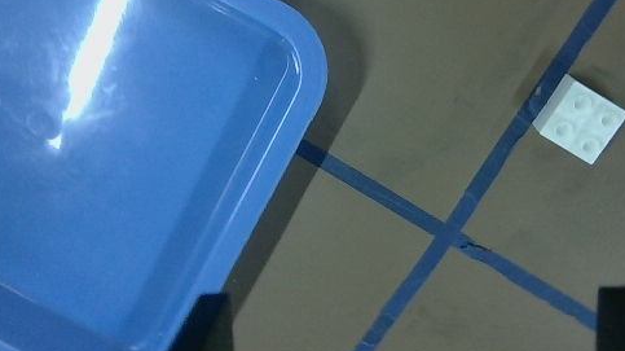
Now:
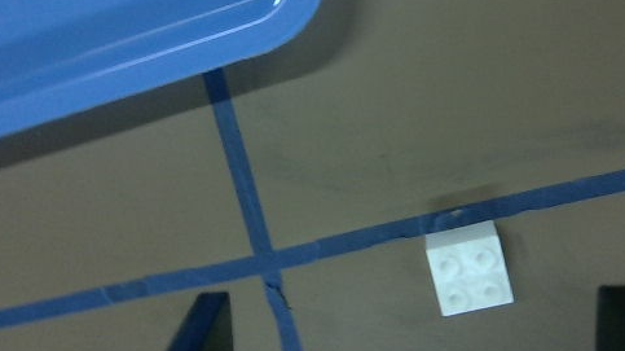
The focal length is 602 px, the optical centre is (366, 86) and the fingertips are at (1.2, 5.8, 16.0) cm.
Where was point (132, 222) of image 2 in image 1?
[340, 283]
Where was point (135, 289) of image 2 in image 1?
[382, 324]
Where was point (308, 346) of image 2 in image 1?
[526, 263]
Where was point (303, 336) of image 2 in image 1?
[516, 259]
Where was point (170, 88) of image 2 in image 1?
[286, 181]
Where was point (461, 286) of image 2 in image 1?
[585, 134]
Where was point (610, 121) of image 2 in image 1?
out of view
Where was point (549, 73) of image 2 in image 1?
out of view
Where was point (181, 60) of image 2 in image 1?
[275, 157]
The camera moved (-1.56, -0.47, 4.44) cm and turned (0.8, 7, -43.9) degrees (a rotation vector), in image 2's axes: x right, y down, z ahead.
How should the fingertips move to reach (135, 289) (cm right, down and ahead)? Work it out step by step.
In image 1: (382, 324)
Lens distortion: small
With the camera's turn undone = (382, 324) rotated by (-0.8, -7, 43.9) degrees = (137, 254)
Parallax in y = 254 - 289 = -35 px
Pixels from centre = 254 - 86 = 168 px
Depth = (focal length * move down - pixels from centre * move ahead) / parallax = (602 * (-0.47) - 168 * 4.44) / (-35) = (-282.94 - 745.92) / (-35) = -1028.86 / (-35) = 29.4 cm
Right of the camera = (x - centre x) * depth / focal length = (135 - 366) * 29.4 / 602 = -11.3 cm
Down from the camera = (y - centre y) * depth / focal length = (289 - 86) * 29.4 / 602 = 9.9 cm
From the fingertips = (right, down, depth) - fingertips = (-11.3, 9.9, 29.4) - (1.2, 5.8, 16.0) = (-12.5, 4.1, 13.4) cm
Would the fingertips close on that exact spot? no
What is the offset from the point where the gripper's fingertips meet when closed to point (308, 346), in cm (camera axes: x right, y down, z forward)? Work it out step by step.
In image 1: (526, 263)
Lens distortion: small
With the camera's turn undone = (526, 263) rotated by (-0.8, -7, 43.9) degrees = (289, 304)
Parallax in y = 304 - 346 = -42 px
Pixels from centre = 304 - 86 = 218 px
Depth = (focal length * move down - pixels from centre * move ahead) / parallax = (602 * (-0.47) - 218 * 4.44) / (-42) = (-282.94 - 967.92) / (-42) = -1250.86 / (-42) = 29.8 cm
Right of the camera = (x - centre x) * depth / focal length = (308 - 366) * 29.8 / 602 = -2.9 cm
Down from the camera = (y - centre y) * depth / focal length = (346 - 86) * 29.8 / 602 = 12.9 cm
From the fingertips = (right, down, depth) - fingertips = (-2.9, 12.9, 29.8) - (1.2, 5.8, 16.0) = (-4.1, 7.1, 13.8) cm
Would the fingertips close on that exact spot? no
